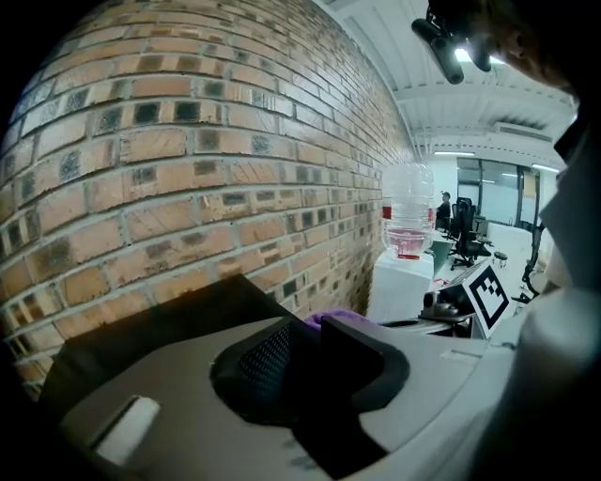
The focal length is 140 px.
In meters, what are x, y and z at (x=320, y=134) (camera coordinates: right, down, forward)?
(0.048, -0.333, 0.380)

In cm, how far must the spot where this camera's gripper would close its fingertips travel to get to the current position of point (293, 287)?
30.7

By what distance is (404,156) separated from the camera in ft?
4.923

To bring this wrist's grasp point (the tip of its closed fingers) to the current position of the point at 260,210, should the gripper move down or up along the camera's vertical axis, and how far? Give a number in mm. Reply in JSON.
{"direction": "up", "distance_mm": 118}

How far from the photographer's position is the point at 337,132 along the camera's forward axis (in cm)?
43.8

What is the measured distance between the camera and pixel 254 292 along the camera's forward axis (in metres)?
0.202

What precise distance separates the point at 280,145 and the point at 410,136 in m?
3.703

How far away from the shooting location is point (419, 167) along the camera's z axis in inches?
18.08

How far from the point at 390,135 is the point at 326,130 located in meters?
1.037

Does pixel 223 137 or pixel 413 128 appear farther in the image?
pixel 413 128

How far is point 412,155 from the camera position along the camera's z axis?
2.415 m

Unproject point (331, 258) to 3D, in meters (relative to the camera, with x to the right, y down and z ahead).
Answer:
(0.101, 0.067, 0.525)

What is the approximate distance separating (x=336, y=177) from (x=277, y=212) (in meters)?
0.278

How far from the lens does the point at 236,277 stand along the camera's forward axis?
0.245m

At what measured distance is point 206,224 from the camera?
0.219 m

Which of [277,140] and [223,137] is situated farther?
[277,140]

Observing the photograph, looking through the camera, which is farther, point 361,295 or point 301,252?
point 361,295

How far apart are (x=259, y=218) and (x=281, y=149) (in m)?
0.173

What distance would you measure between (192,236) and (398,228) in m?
0.708

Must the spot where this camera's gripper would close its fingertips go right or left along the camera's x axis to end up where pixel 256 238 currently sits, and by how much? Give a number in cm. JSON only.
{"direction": "left", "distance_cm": 11.3}

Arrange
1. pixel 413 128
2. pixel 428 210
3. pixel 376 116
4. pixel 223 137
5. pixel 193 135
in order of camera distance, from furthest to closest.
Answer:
pixel 413 128 → pixel 376 116 → pixel 428 210 → pixel 223 137 → pixel 193 135

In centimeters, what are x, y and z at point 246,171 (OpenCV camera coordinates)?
(-11.7, -13.9, 25.4)

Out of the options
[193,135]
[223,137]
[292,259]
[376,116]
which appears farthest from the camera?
[376,116]

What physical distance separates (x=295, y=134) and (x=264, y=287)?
0.397 m

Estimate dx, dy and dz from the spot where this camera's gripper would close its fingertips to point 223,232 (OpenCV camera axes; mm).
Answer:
(-162, -70, 134)

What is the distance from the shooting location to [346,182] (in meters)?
0.518

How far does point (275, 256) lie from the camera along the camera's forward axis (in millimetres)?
341
